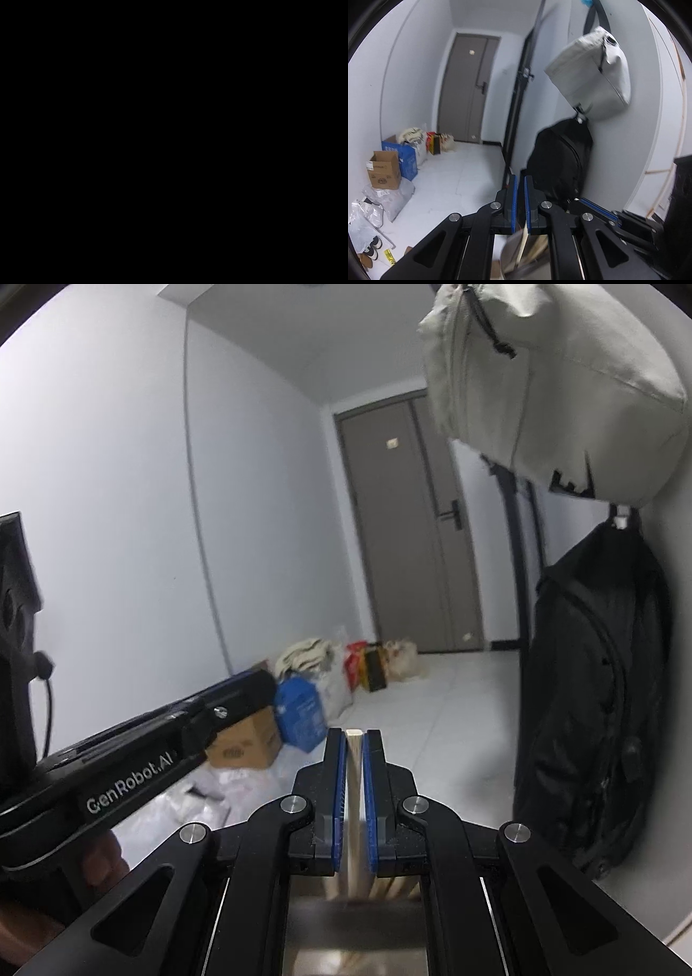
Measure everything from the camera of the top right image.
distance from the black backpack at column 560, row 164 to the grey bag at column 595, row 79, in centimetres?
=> approx. 23.2 cm
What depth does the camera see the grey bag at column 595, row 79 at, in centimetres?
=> approx. 23.6 cm
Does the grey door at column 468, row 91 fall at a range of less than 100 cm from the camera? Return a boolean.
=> false
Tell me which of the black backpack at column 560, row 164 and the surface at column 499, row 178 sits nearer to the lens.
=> the black backpack at column 560, row 164
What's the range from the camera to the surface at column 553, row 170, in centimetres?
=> approx. 36.0 cm
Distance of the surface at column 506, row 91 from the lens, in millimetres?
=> approx. 2125 mm
